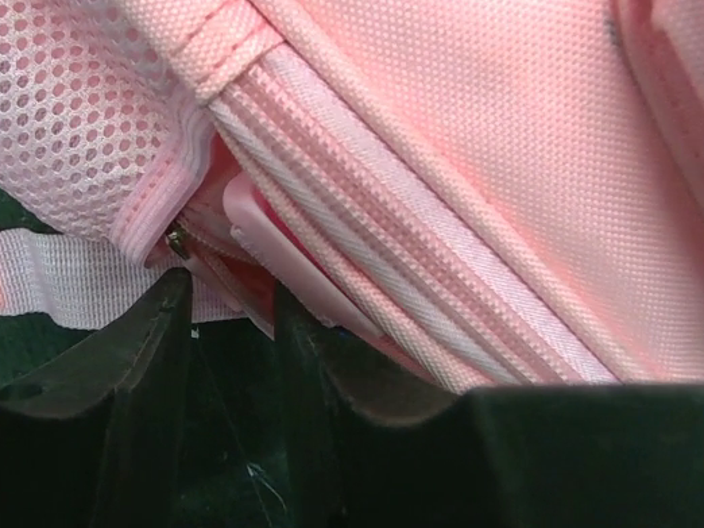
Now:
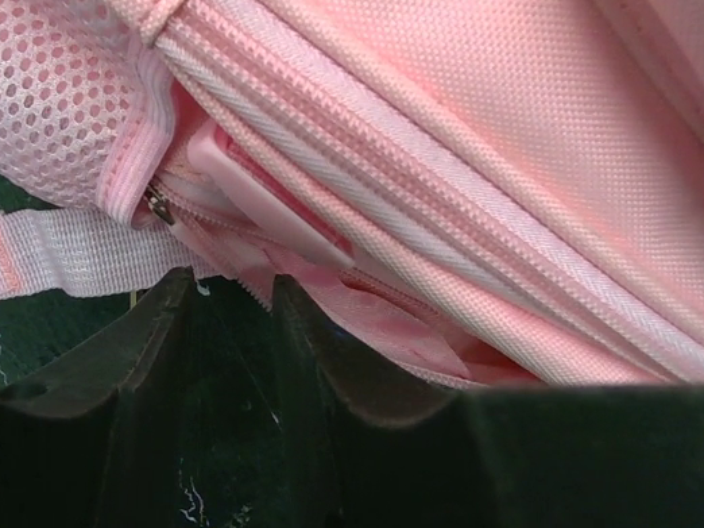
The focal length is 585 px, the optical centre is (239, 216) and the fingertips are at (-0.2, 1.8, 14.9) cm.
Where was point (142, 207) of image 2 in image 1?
[159, 245]
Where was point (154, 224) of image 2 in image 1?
[166, 262]
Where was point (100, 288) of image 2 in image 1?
[89, 321]
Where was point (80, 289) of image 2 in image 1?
[68, 319]
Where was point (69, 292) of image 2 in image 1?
[56, 319]
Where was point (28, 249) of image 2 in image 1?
[18, 269]
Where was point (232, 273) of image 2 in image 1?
[236, 304]
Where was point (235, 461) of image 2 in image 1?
[203, 511]
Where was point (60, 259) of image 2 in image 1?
[50, 286]
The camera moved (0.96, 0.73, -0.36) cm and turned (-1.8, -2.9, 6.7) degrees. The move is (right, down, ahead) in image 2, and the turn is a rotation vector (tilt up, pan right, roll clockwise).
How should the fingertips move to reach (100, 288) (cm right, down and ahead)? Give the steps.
In image 1: (89, 321)
Lens distortion: small
Without the rotation = (89, 321) rotated by (1.8, 2.9, -6.7) degrees = (133, 316)
Disparity in x = 133 - 100 = 33 px
Pixels from centre = 133 - 239 = -106 px
Depth = (focal length × move right - pixels from centre × move ahead) / disparity = (585 × 0.96 - (-106) × (-0.36)) / 33 = (561.6 - 38.16) / 33 = 523.44 / 33 = 15.9 cm
Right of the camera = (x - centre x) × depth / focal length = (100 - 239) × 15.9 / 585 = -3.8 cm
Down from the camera = (y - centre y) × depth / focal length = (288 - 216) × 15.9 / 585 = 2.0 cm
From the fingertips = (right, down, depth) - fingertips = (-3.8, 2.0, 15.9) - (-0.2, 1.8, 14.9) = (-3.6, 0.2, 1.0) cm
Would the fingertips close on that exact spot? maybe
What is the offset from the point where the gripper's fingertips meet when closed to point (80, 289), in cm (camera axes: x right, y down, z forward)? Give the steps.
In image 1: (68, 319)
Lens distortion: small
Without the rotation = (68, 319) rotated by (1.8, 2.9, -6.7) degrees = (112, 316)
Disparity in x = 112 - 80 = 32 px
Pixels from centre = 112 - 239 = -127 px
Depth = (focal length × move right - pixels from centre × move ahead) / disparity = (585 × 0.96 - (-127) × (-0.36)) / 32 = (561.6 - 45.72) / 32 = 515.88 / 32 = 16.1 cm
Right of the camera = (x - centre x) × depth / focal length = (80 - 239) × 16.1 / 585 = -4.4 cm
Down from the camera = (y - centre y) × depth / focal length = (289 - 216) × 16.1 / 585 = 2.0 cm
From the fingertips = (right, down, depth) - fingertips = (-4.4, 2.0, 16.1) - (-0.2, 1.8, 14.9) = (-4.2, 0.2, 1.2) cm
Would the fingertips close on that exact spot? maybe
